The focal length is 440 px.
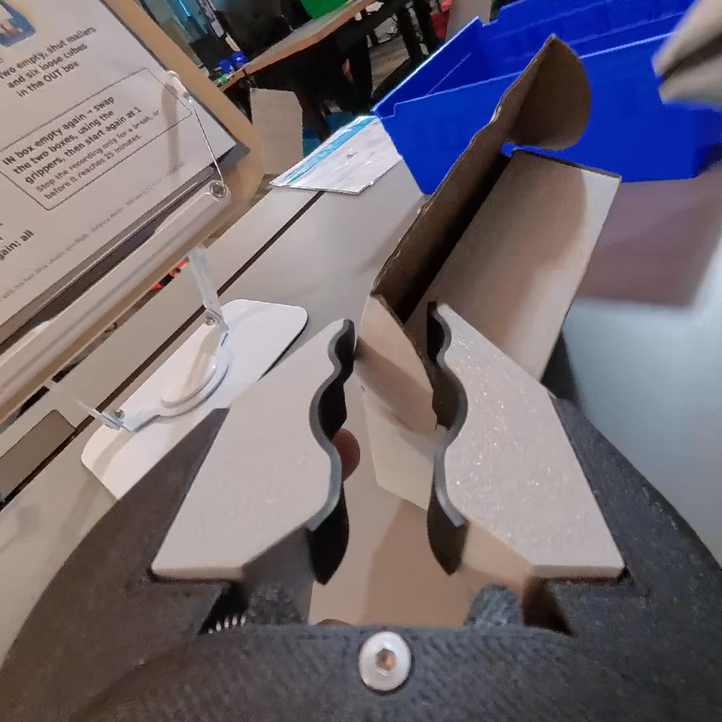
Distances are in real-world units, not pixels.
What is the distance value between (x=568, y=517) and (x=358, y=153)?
722 millimetres

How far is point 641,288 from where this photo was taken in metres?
0.263

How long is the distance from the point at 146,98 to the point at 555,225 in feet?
0.995

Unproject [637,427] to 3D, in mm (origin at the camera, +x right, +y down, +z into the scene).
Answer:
(139, 33, 209)

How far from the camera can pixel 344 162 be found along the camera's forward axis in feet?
2.315

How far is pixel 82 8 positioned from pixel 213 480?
15.23 inches

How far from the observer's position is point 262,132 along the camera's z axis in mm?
2622

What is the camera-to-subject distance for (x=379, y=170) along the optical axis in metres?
0.606

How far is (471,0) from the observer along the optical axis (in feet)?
8.679

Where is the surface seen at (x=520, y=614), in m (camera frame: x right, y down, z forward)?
(0.023, 0.035, 0.059)

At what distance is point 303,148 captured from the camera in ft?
9.513

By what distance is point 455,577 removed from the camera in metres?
0.204

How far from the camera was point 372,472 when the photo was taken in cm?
27.0

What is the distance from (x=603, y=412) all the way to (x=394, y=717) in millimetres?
218

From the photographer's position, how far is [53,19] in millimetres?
307

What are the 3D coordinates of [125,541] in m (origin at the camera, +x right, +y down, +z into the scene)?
(-0.035, 0.028, 0.070)
